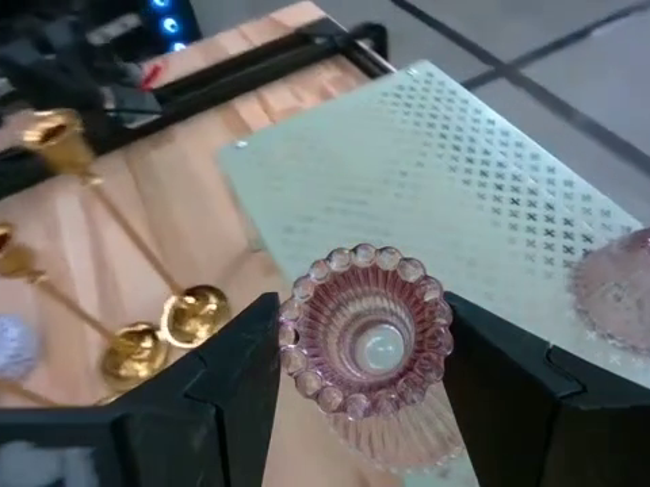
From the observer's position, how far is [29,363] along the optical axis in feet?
1.34

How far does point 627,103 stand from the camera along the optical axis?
1.78m

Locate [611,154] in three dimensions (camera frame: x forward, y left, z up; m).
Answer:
(1.636, -1.076, 0.333)

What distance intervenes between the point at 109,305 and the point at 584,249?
432mm

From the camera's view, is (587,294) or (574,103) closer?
(587,294)

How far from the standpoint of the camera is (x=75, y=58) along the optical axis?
14.49 inches

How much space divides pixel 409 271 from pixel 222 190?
0.46 m

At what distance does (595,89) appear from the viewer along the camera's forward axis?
185.3cm

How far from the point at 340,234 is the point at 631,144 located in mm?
1816

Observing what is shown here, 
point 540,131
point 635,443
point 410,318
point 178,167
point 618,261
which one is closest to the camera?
point 635,443

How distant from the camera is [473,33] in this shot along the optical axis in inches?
85.23

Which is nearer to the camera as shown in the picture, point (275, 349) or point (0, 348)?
point (275, 349)

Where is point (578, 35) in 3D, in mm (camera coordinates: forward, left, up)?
(2079, -1216, 994)

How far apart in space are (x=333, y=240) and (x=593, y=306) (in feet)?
0.53

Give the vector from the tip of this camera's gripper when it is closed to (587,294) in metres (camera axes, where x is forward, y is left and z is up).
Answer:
(0.149, -0.144, -0.012)

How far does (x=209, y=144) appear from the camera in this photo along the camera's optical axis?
1.925 feet

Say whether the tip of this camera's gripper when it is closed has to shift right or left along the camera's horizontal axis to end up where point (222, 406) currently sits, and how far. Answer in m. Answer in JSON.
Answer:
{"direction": "left", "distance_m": 0.024}

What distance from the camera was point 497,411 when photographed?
0.07 metres

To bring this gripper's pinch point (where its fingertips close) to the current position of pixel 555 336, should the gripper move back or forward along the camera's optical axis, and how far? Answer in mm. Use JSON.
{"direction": "forward", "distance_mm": 138}

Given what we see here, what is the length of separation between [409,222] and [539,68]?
6.742 ft

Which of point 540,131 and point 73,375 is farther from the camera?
point 540,131

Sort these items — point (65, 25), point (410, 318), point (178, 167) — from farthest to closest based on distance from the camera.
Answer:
1. point (178, 167)
2. point (65, 25)
3. point (410, 318)

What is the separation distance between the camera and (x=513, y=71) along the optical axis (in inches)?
77.90

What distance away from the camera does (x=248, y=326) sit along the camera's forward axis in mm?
84

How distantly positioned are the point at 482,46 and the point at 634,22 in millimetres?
742

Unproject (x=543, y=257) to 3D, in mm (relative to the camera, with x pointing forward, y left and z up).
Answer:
(278, -139, -9)

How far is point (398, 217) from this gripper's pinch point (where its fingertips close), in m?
0.21
